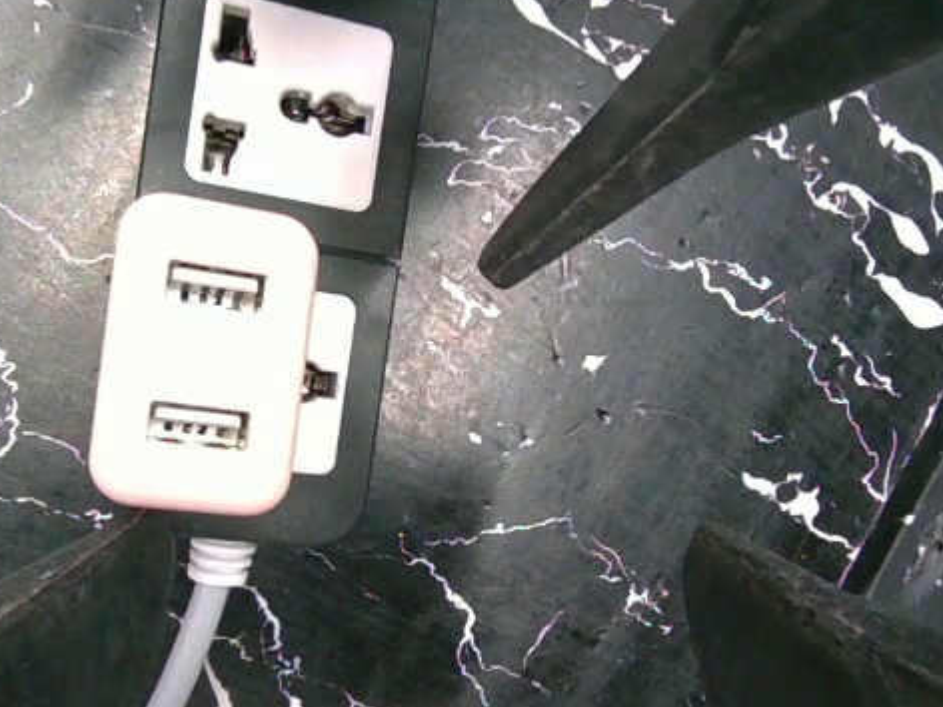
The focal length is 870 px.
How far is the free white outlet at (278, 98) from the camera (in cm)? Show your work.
Real size ≈ 3.4 cm
Edges: (195, 86), (383, 115)
Size in pixels = √((383 - 195)² + (115 - 86)²) = 190 px
Depth = focal length · real size / size in pixels = 870 · 3.4 / 190 = 15.6 cm
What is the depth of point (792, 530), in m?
0.23
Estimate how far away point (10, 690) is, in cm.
9.4
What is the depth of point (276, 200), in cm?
15.5
